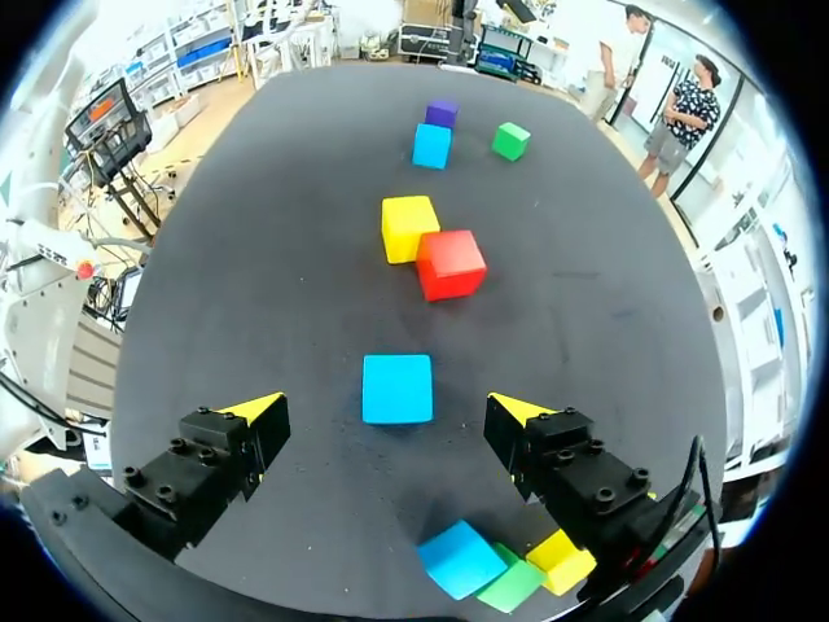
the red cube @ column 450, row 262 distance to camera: 0.143 m
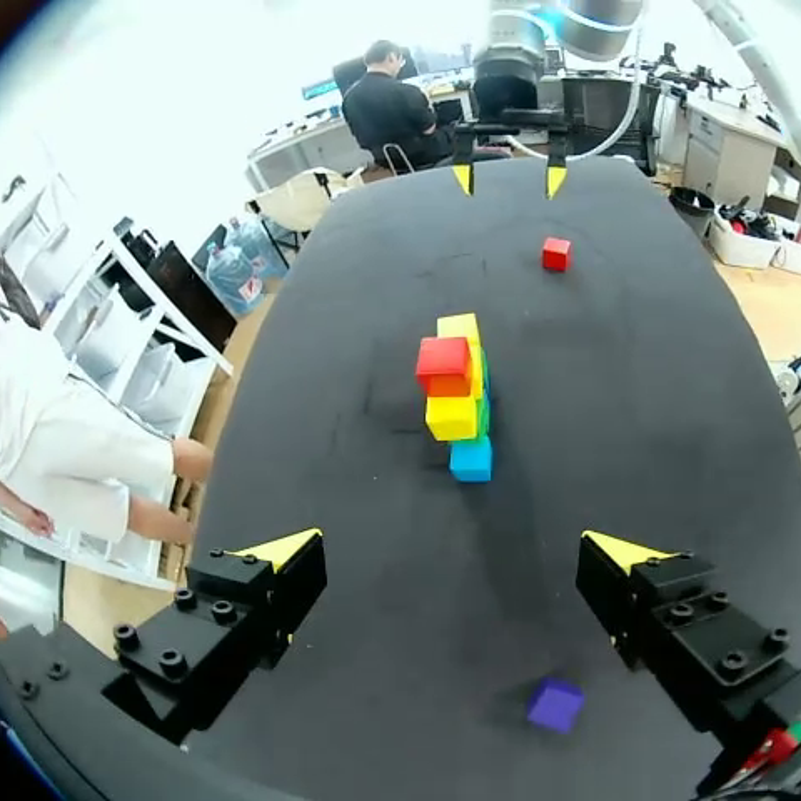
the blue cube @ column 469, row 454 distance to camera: 0.278 m
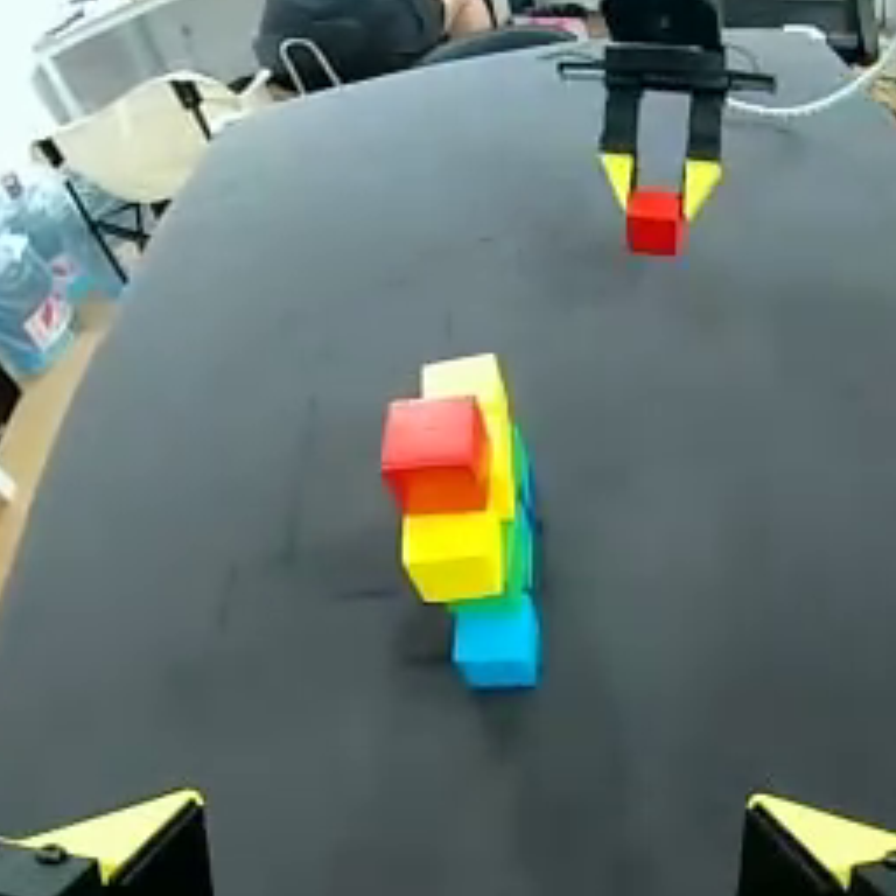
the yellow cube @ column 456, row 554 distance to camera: 0.250 m
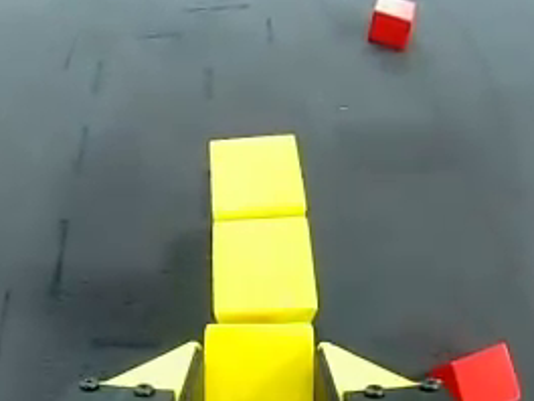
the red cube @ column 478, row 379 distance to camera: 0.157 m
